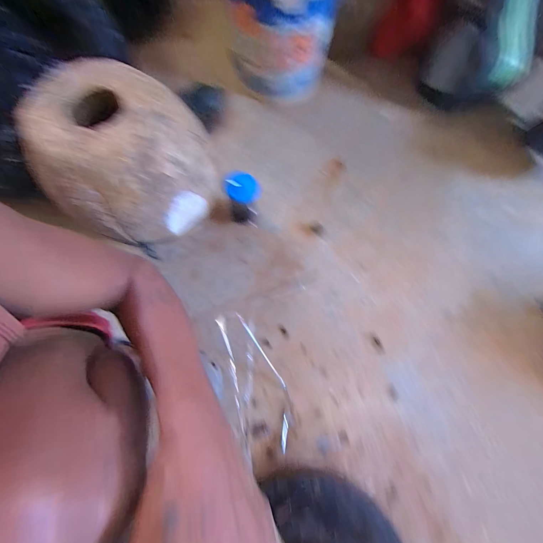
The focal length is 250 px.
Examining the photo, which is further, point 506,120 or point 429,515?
point 506,120

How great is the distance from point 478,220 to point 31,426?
0.935 m

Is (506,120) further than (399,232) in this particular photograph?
Yes

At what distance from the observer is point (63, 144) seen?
364mm

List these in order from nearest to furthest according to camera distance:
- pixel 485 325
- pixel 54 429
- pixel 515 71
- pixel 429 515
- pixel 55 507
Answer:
pixel 55 507 < pixel 54 429 < pixel 429 515 < pixel 485 325 < pixel 515 71

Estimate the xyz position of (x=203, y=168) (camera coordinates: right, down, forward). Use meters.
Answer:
(-0.125, -0.190, 0.454)

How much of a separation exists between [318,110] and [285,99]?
0.133 m

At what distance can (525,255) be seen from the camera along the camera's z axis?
65.9cm

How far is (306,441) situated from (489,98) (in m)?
1.179

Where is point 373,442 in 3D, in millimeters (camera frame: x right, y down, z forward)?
(217, 364, 525)

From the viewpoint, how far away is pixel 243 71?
2.414 feet

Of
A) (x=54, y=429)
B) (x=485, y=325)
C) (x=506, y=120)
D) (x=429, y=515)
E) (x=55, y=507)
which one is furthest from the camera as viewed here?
(x=506, y=120)

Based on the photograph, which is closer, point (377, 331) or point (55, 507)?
point (55, 507)

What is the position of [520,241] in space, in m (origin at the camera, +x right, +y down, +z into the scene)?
(0.686, -0.084, 0.678)

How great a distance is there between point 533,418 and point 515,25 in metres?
1.018

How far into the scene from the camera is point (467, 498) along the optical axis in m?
0.502

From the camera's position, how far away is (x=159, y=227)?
0.454 meters

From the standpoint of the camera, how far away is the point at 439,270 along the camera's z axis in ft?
2.100

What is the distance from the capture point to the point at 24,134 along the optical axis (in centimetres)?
37.1

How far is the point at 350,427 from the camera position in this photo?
0.532 meters

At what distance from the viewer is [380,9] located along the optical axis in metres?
0.920

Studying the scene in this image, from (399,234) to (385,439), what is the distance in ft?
1.615

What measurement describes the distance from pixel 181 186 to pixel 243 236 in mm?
247
